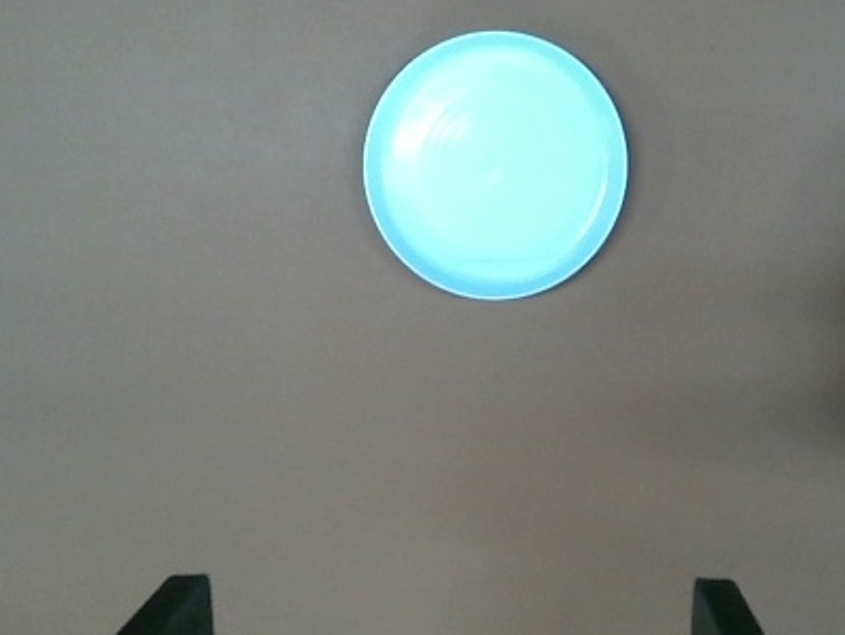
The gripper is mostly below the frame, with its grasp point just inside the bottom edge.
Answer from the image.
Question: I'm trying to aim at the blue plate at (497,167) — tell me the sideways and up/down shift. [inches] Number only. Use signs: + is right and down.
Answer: 0.2, -5.2

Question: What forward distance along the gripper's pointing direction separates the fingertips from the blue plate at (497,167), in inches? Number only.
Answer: 16.9

